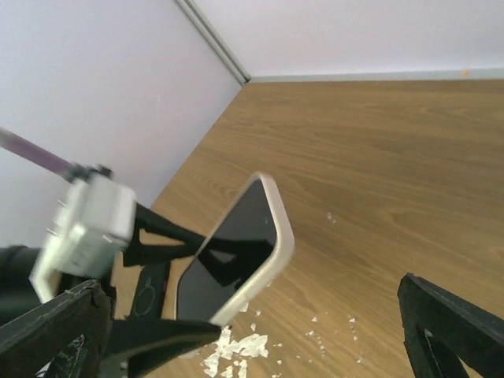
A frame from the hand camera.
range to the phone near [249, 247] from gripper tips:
10.8 cm
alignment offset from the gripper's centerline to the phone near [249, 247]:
left 0.3 cm / down 5.2 cm
